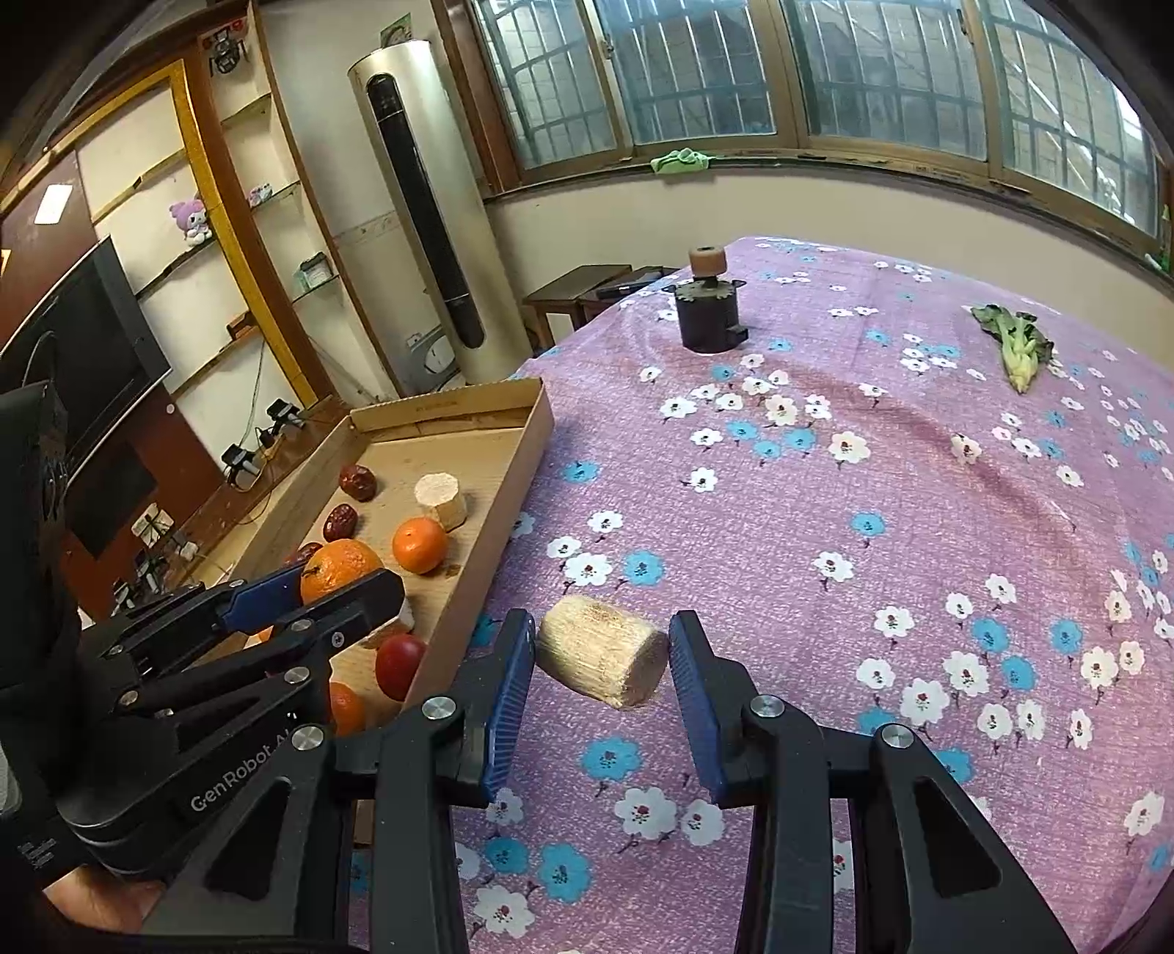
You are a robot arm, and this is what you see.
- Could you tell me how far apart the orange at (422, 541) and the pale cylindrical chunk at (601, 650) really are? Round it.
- 16 centimeters.
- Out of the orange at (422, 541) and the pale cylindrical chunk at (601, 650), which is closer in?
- The pale cylindrical chunk.
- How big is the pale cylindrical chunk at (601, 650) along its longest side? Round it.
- 4 centimeters.
